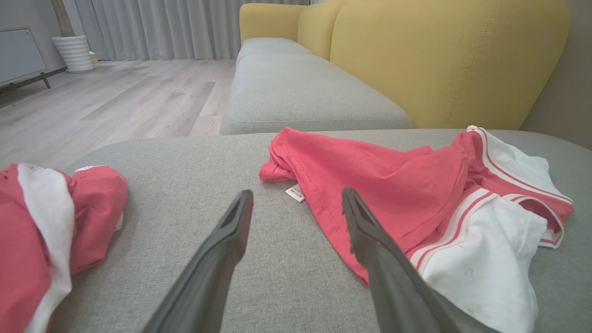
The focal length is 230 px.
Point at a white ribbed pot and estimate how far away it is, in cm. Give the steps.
Pixel: (72, 45)
Endpoints: (61, 56), (89, 49)
Size in the image = sqrt((89 - 61)^2 + (56 - 49)^2) = 29 px
Real size ≈ 29.8 cm
Depth = focal length * real size / size in the image = 230 * 29.8 / 29 = 236.3 cm
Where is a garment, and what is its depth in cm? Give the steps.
Pixel: (465, 201)
Endpoints: (270, 151), (537, 245)
Size in the image = sqrt((537 - 270)^2 + (245 - 151)^2) = 283 px
Real size ≈ 29.3 cm
Depth = focal length * real size / size in the image = 230 * 29.3 / 283 = 23.8 cm
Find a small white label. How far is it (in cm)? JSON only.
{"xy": [294, 192], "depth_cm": 27.3}
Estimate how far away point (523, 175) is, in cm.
29.5
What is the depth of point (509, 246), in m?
0.182
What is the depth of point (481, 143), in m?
0.294
